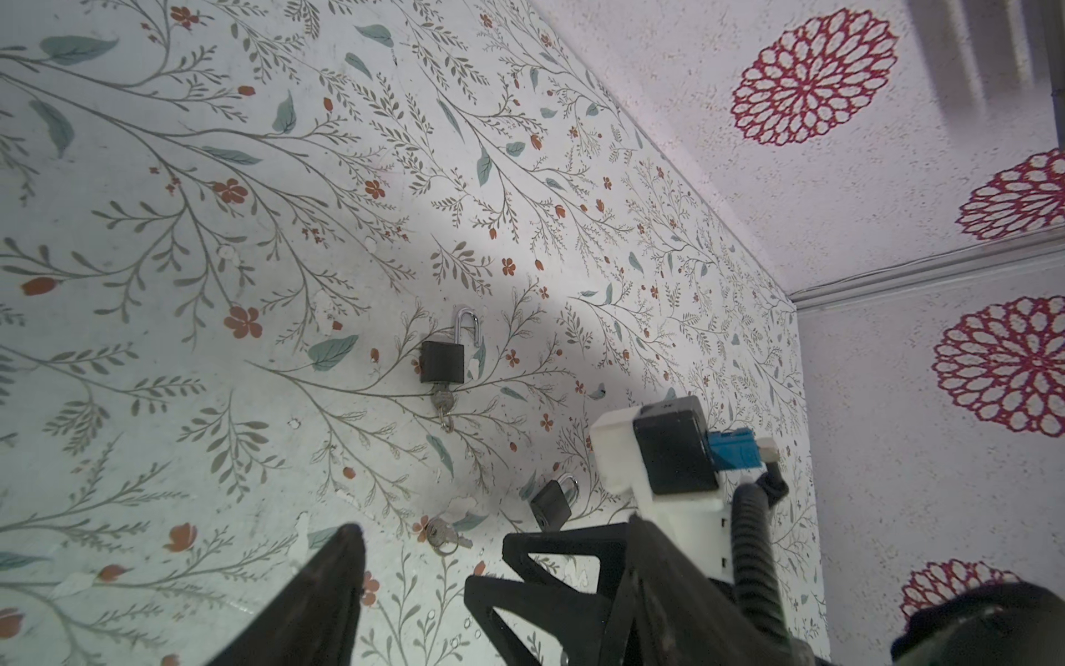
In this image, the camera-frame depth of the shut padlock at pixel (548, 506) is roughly 29.9 cm.
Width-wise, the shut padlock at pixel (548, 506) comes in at 3.5 cm.
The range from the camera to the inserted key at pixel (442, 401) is 27.3 cm.
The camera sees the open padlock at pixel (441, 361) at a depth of 27.2 cm.
